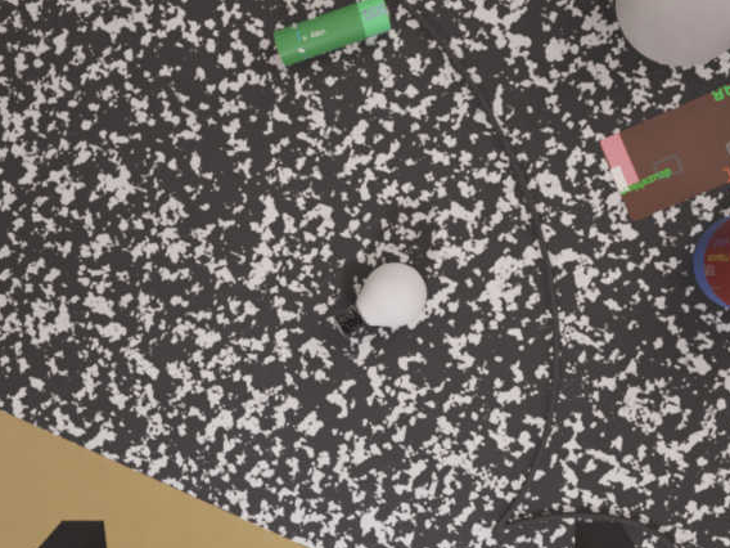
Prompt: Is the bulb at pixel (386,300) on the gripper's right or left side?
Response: Right

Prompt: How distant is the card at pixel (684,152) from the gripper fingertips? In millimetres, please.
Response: 352 mm

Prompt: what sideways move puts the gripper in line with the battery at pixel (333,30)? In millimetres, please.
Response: 22 mm left

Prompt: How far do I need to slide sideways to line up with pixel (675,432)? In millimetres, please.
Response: 190 mm right

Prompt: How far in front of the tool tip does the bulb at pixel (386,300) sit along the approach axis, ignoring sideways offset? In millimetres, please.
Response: 246 mm

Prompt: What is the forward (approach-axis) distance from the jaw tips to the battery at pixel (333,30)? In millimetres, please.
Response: 295 mm

